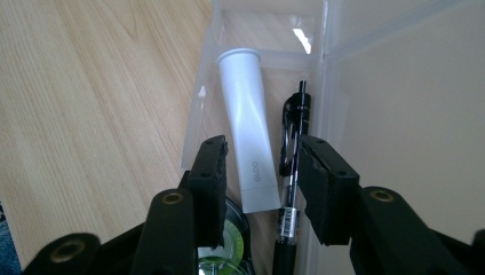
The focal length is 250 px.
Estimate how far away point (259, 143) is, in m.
0.14
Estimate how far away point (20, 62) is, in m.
0.18
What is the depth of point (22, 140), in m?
0.17
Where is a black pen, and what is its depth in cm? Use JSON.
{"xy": [296, 104], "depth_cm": 14.9}
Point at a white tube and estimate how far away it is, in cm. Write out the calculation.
Position in the image: (241, 80)
Endpoints: (237, 50), (260, 209)
Span in the image = √((260 − 237)² + (209 − 50)²) = 161 px
True span ≈ 8.9 cm
Distance from the camera = focal length × true span ÷ span in the image = 250 × 8.9 ÷ 161 = 13.8 cm
